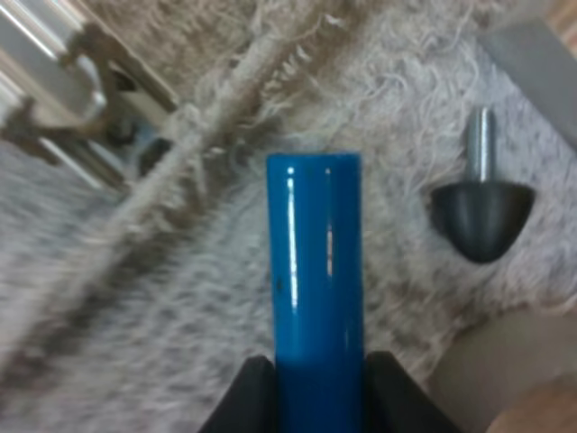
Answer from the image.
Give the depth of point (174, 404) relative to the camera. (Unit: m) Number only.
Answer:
0.122
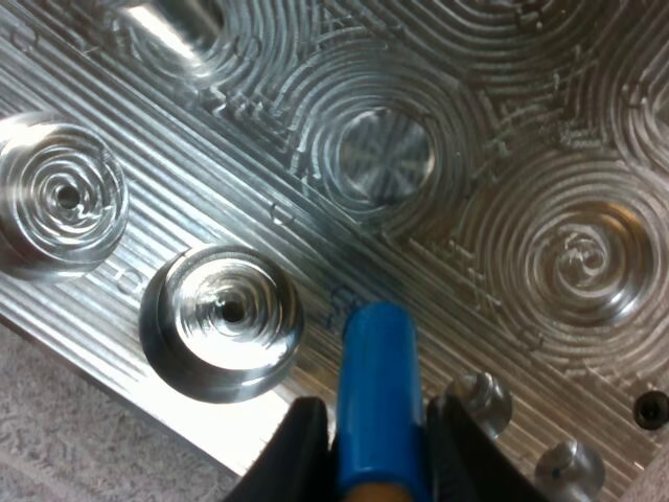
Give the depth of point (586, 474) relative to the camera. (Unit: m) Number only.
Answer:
0.169
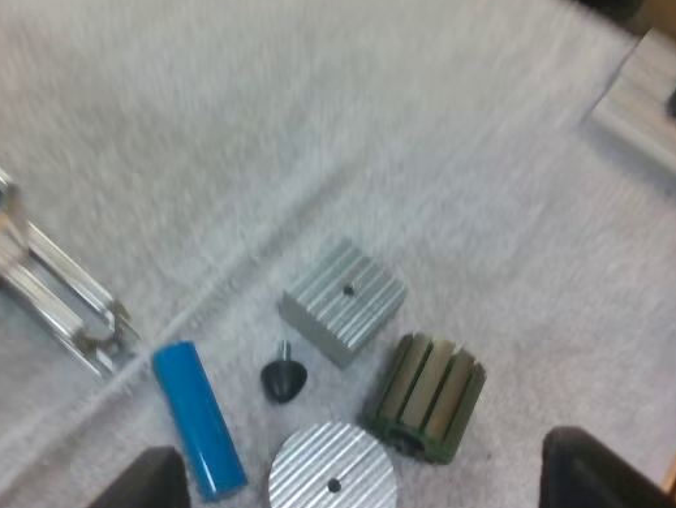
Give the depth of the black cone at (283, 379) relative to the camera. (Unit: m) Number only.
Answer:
0.327
